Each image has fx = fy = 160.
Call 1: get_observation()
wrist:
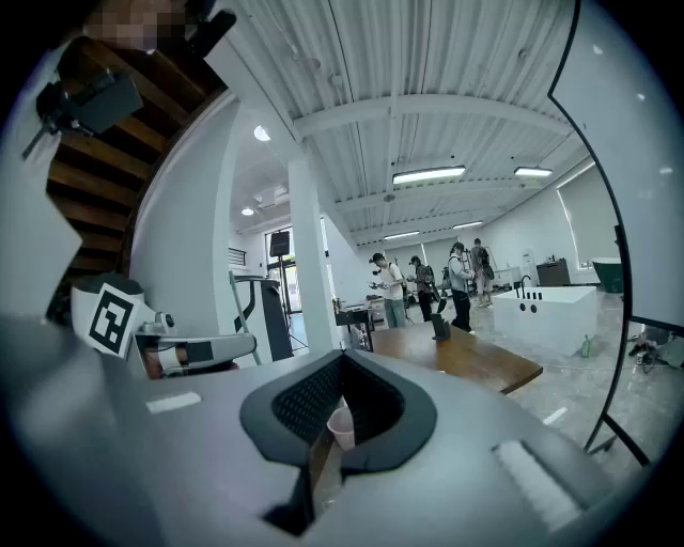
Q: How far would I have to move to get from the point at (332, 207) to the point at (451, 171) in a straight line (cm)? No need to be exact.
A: roughly 212 cm
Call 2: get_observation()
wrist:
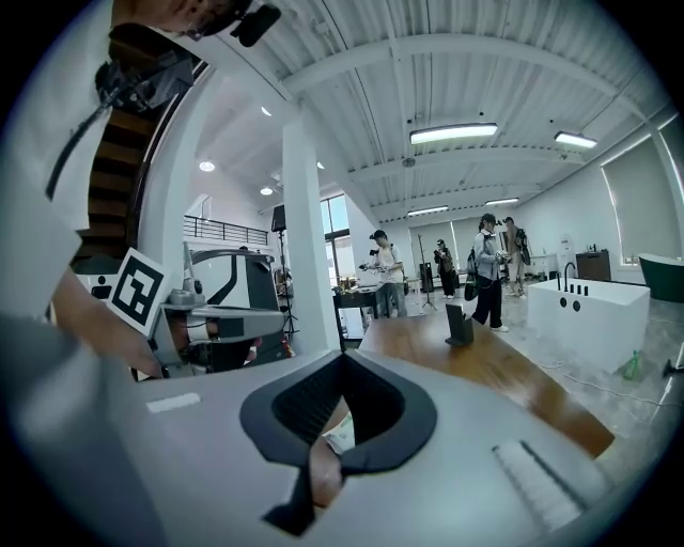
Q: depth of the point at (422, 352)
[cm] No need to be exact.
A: roughly 54 cm
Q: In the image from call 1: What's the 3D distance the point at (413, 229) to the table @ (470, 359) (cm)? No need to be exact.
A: roughly 414 cm
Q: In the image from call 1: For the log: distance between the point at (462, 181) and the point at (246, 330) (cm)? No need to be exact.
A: roughly 398 cm
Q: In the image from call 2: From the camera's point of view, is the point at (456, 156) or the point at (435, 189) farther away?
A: the point at (435, 189)
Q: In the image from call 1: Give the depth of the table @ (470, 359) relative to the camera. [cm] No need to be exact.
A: roughly 54 cm
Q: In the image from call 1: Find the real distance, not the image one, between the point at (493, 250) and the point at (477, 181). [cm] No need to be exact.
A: roughly 222 cm
